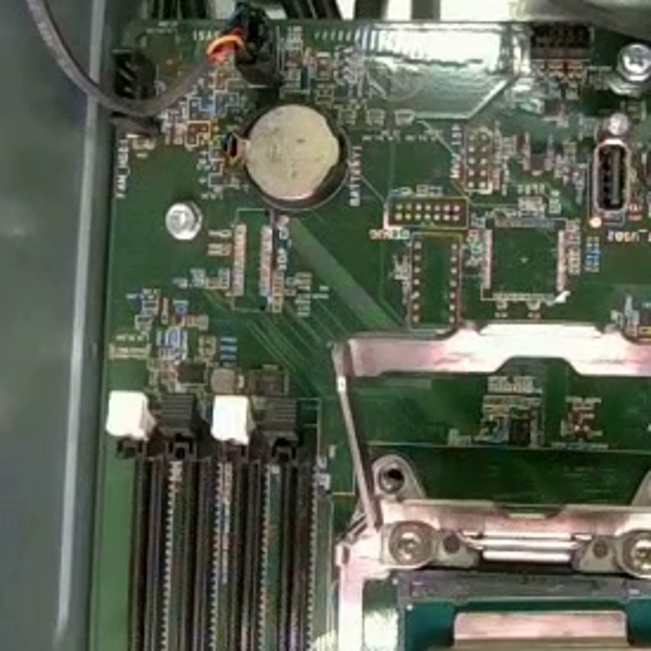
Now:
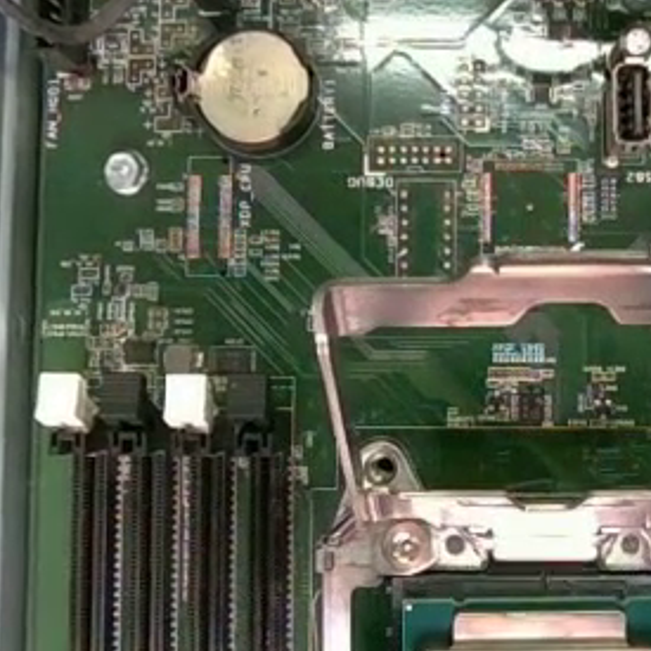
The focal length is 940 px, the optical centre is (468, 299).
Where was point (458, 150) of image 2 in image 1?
[464, 209]
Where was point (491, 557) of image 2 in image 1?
[481, 556]
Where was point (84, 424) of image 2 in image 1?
[145, 434]
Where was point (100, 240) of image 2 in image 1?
[160, 277]
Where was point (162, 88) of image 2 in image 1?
[215, 150]
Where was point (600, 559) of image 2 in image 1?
[574, 562]
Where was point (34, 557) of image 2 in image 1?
[99, 543]
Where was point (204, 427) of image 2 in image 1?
[244, 440]
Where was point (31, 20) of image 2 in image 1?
[110, 98]
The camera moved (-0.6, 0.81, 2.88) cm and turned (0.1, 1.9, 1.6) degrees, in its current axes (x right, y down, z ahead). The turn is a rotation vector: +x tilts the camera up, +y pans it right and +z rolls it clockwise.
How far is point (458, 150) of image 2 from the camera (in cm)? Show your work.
In image 1: (464, 209)
Lens distortion: small
With the camera's turn undone = (464, 209) rotated by (-0.1, -1.9, -1.6) degrees = (430, 211)
Shift in y = 211 - 150 = 61 px
Pixels from centre = 211 - 299 = -88 px
Depth = (focal length * move down - pixels from centre * move ahead) / shift = (940 * 0.81 - (-88) * 2.88) / 61 = (761.4 - (-253.44)) / 61 = 1014.84 / 61 = 16.6 cm
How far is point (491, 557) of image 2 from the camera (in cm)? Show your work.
In image 1: (481, 556)
Lens distortion: small
With the camera's turn undone = (481, 556) rotated by (-0.1, -1.9, -1.6) degrees = (457, 558)
Shift in x = 457 - 491 = -34 px
Pixels from centre = 457 - 468 = -11 px
Depth = (focal length * move right - pixels from centre * move ahead) / shift = (940 * (-0.6) - (-11) * 2.88) / (-34) = (-564 - (-31.68)) / (-34) = -532.32 / (-34) = 15.7 cm
